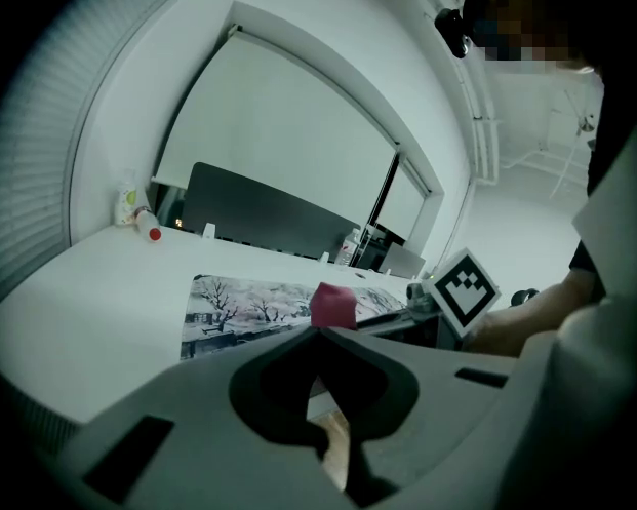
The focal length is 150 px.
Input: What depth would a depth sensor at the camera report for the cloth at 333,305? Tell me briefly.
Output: The depth of the cloth at 333,305 is 19.0 cm.
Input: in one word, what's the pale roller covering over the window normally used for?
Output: shade
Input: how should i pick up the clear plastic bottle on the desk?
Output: gently, keeping it upright
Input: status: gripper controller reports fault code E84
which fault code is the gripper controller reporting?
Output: it's E84
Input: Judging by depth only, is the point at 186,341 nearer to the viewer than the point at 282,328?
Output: Yes.
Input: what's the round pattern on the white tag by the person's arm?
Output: it's blocky and square, not round
